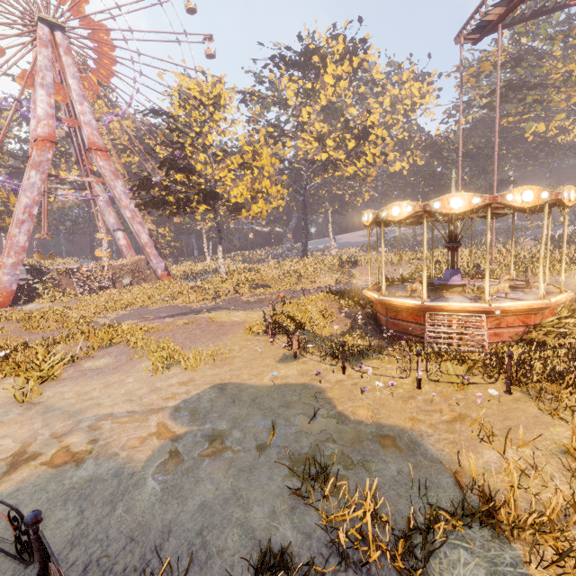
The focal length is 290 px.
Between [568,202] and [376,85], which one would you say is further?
[376,85]

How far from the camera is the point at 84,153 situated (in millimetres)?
31625

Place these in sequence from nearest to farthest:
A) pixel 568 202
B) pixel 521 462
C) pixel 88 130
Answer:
pixel 521 462 → pixel 568 202 → pixel 88 130

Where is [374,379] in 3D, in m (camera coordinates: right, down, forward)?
(2.40, 2.52, 7.95)

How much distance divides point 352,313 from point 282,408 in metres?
8.80

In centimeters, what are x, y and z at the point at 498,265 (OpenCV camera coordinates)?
(1426, -156, 1955)

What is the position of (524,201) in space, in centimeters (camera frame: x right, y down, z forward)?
(747, -274, 910)

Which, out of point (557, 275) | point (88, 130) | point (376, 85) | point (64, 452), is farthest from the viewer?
point (376, 85)

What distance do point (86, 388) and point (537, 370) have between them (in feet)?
40.6

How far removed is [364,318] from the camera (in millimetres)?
14250

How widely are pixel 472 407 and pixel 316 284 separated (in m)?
24.8

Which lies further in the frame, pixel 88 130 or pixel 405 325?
pixel 88 130

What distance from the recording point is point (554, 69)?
32656mm

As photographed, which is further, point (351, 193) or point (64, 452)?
point (351, 193)

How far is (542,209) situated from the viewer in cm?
1274

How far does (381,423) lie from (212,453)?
3481mm

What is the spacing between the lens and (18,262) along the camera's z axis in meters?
25.7

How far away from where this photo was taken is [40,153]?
27.0 metres

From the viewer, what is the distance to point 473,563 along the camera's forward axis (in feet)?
11.0

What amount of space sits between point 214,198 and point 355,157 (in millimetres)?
22957

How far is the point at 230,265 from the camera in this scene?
56812 millimetres

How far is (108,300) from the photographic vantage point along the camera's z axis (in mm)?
27859

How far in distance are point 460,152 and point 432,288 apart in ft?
38.3
